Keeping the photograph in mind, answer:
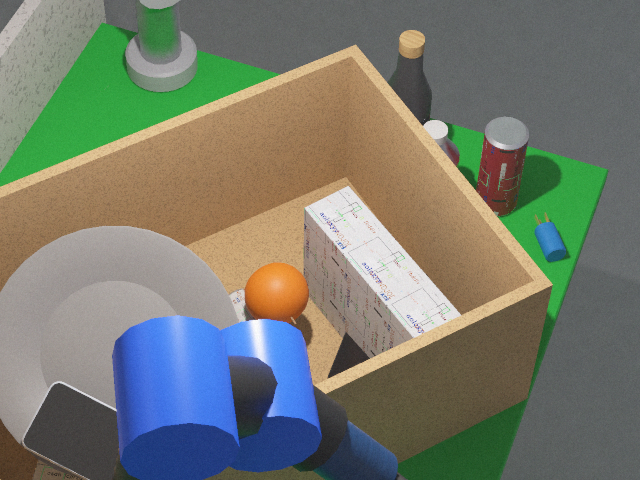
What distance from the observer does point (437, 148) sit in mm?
1732

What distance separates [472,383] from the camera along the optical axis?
5.541ft

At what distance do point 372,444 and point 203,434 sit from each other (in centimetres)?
25.2

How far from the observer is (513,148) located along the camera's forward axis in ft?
6.081

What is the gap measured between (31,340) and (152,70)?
0.538 metres

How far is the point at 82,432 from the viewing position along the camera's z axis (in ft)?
5.264

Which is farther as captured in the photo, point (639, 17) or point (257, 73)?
point (639, 17)

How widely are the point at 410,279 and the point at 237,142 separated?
0.280m

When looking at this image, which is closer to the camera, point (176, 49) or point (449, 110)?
point (176, 49)

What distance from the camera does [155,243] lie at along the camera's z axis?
165.6 cm

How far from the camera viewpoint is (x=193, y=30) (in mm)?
3127

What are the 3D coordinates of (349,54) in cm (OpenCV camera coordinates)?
(3.4, -21.6, 182.0)

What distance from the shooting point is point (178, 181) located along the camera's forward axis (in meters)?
1.818

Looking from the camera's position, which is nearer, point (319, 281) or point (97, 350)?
point (97, 350)

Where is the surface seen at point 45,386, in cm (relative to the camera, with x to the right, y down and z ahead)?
(-28.7, 15.3, 163.2)

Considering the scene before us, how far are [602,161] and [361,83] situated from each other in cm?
120.7

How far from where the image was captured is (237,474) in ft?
5.111
